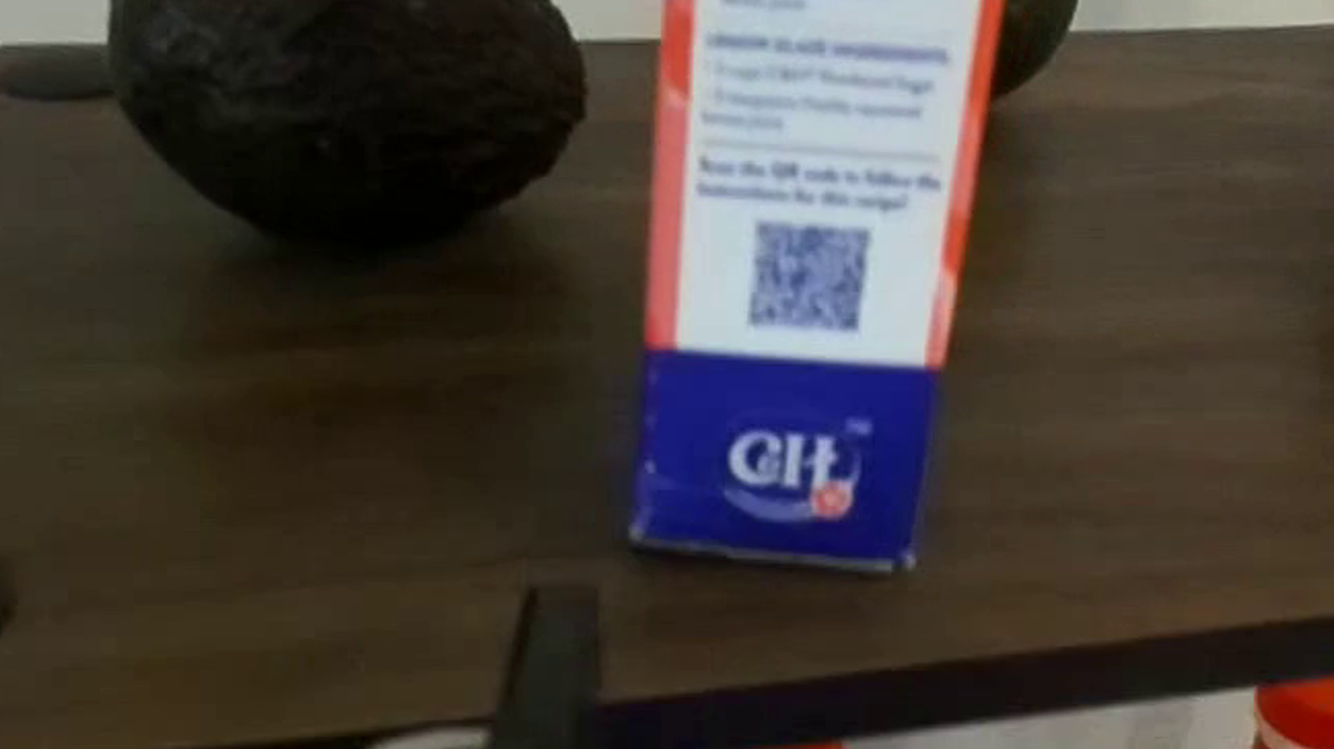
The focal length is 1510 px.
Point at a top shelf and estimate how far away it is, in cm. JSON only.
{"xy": [274, 457], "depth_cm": 22.2}
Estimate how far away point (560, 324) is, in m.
0.27
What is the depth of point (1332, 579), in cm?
20.9
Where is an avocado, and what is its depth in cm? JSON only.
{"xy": [338, 70], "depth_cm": 25.7}
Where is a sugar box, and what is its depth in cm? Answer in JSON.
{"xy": [801, 221], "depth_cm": 18.6}
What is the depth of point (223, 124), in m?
0.26
